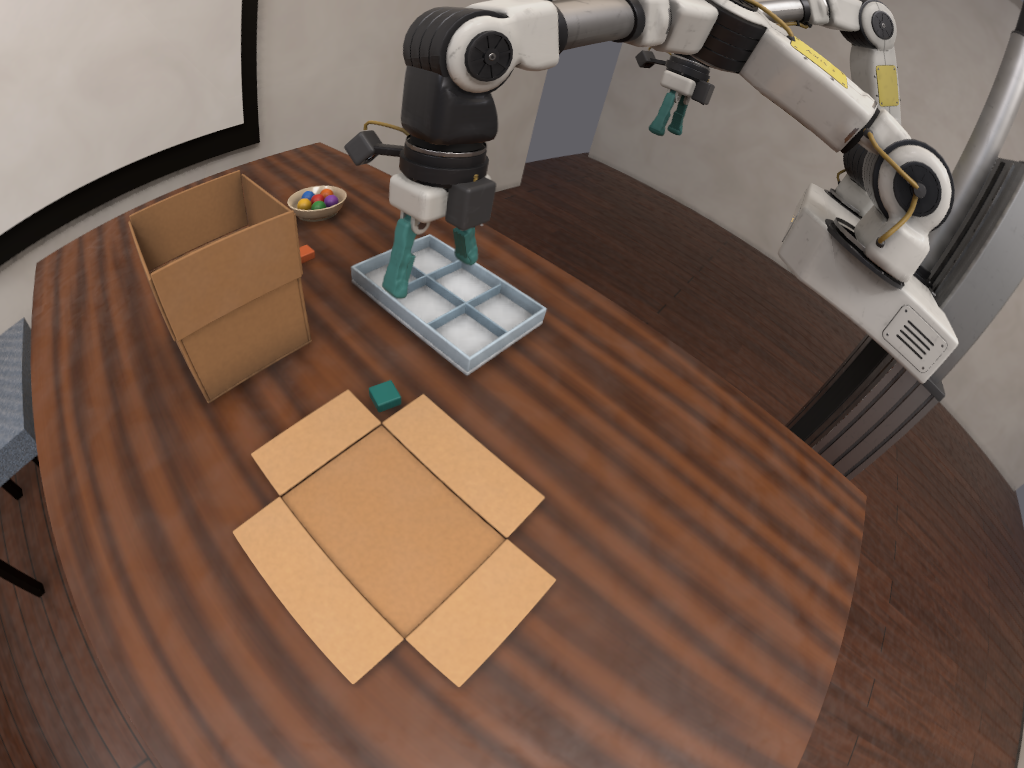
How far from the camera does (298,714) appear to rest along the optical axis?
0.212 meters

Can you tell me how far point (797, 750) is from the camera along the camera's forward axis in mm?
226

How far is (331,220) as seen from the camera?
622mm

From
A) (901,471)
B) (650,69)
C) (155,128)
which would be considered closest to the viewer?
(155,128)

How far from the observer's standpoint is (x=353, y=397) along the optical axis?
400 mm

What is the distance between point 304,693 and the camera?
224 mm

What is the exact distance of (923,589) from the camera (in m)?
1.121

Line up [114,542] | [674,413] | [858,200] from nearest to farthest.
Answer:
1. [114,542]
2. [674,413]
3. [858,200]

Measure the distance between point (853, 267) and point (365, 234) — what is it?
0.681 metres

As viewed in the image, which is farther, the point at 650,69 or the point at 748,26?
the point at 650,69

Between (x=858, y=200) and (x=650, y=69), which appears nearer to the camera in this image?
(x=858, y=200)

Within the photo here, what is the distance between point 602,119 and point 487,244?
11.289 ft

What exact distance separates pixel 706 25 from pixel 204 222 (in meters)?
0.574

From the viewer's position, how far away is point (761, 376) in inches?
71.30

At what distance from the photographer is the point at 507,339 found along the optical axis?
48.1 cm

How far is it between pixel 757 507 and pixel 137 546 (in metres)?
0.634

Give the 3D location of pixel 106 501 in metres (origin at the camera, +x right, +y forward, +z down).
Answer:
(-0.392, 0.261, 0.114)

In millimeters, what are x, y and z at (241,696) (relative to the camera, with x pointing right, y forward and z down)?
(-201, 206, 233)

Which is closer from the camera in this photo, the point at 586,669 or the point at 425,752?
the point at 425,752

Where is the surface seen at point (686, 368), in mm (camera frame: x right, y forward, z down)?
(238, 542, -21)

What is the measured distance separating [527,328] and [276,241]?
0.302 meters

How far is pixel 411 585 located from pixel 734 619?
30.0 centimetres

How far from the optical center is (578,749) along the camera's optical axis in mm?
233
